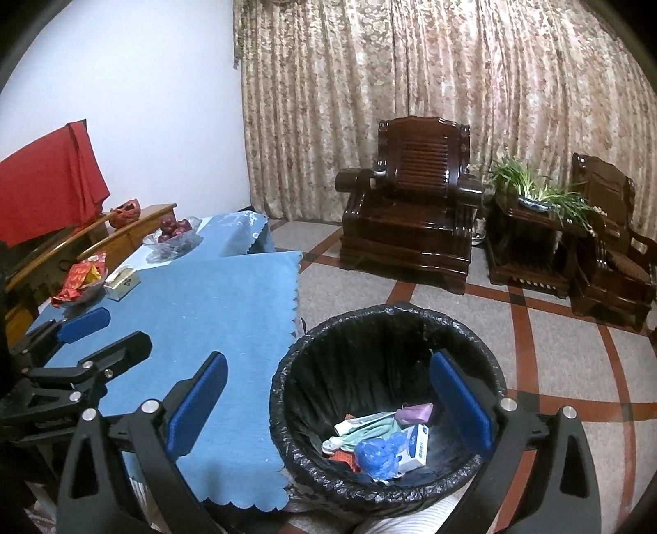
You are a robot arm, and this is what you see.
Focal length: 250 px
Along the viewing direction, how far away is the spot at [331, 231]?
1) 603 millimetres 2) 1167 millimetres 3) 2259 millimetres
3
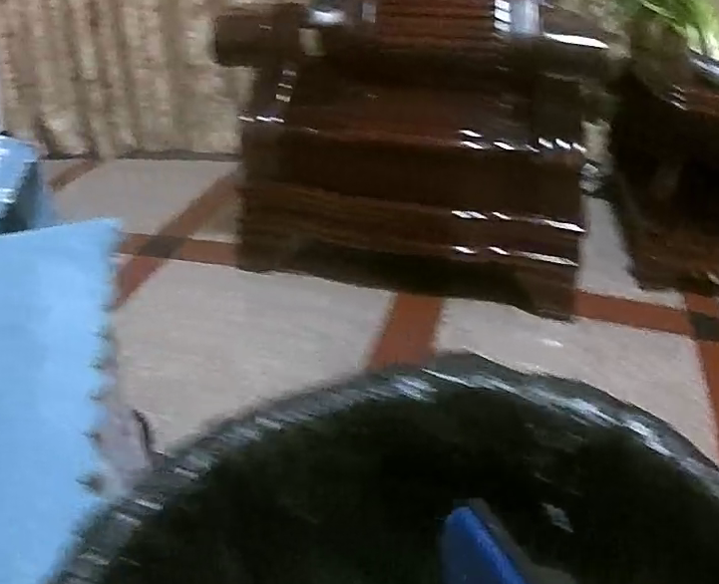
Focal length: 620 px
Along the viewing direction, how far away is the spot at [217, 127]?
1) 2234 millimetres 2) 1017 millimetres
1
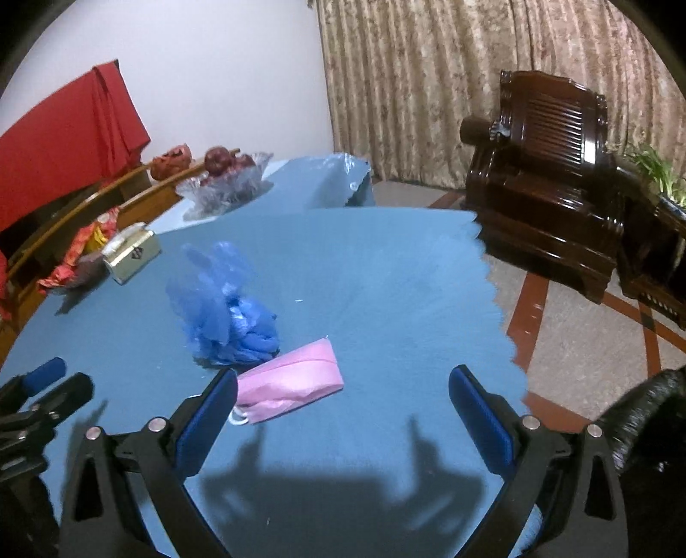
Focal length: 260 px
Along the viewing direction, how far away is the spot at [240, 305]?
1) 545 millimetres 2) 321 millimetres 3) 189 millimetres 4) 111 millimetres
3
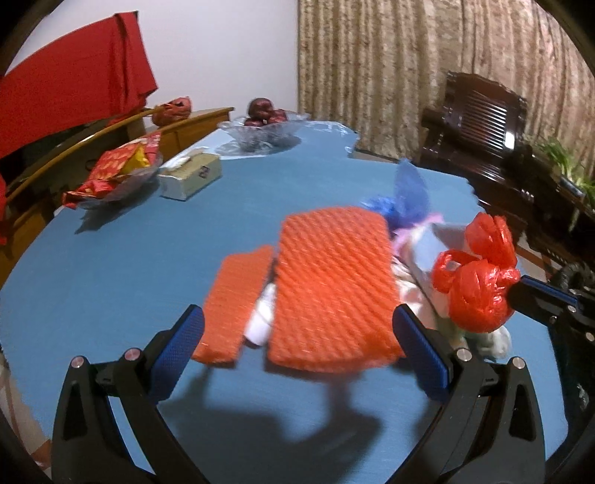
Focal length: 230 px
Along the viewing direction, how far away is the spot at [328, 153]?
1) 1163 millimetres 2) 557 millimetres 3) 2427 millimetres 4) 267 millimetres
2
